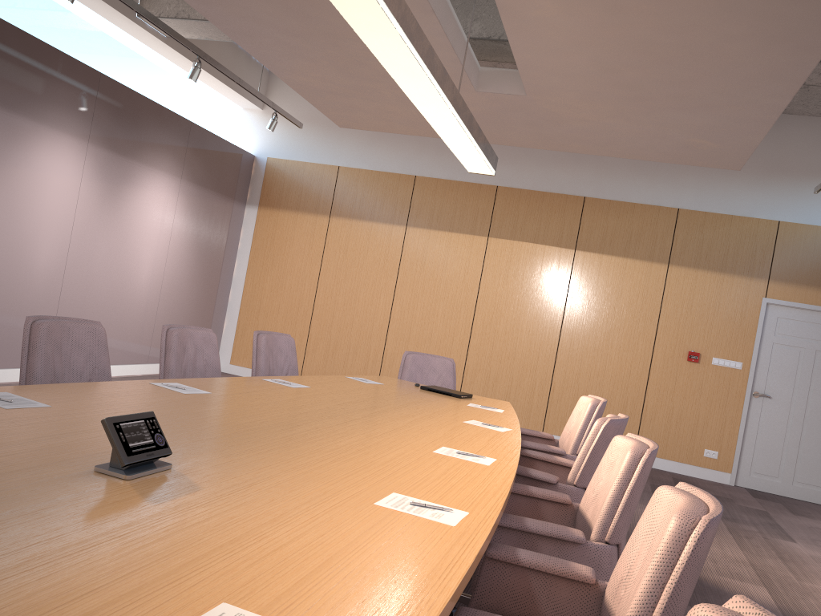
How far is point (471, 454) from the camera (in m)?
2.884
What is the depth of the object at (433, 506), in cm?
199.6
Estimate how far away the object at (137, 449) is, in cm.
185.5
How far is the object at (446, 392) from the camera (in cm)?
513.1
